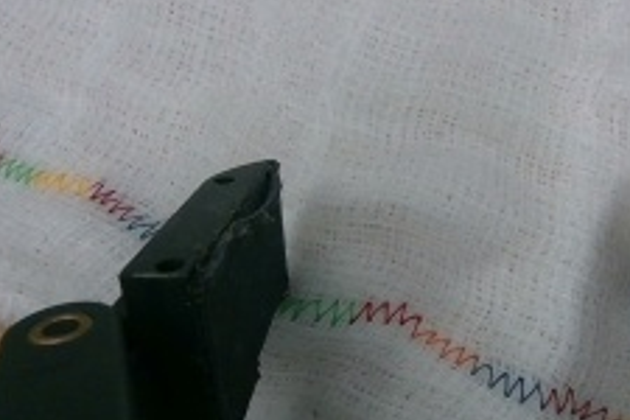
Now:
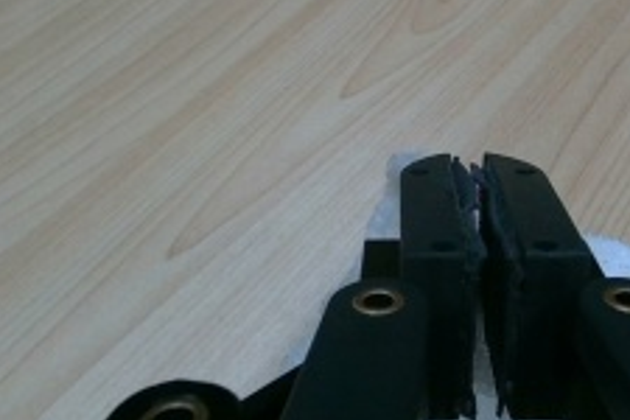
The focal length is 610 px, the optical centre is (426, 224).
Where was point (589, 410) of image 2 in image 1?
on the gripper
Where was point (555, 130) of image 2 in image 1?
out of view
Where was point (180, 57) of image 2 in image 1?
out of view
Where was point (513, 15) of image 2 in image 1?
out of view
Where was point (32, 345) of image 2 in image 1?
out of view
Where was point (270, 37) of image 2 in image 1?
out of view
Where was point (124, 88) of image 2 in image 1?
out of view
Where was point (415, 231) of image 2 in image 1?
on the gripper
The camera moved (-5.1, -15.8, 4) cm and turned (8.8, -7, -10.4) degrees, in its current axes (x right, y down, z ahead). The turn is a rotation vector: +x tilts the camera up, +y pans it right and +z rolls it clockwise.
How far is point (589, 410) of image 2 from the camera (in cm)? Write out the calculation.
In image 1: it moves with the camera, so can't triangulate
Estimated depth ≈ 8.0 cm
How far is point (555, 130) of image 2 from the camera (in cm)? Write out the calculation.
In image 1: out of view, so can't triangulate
Estimated depth ≈ 19.7 cm
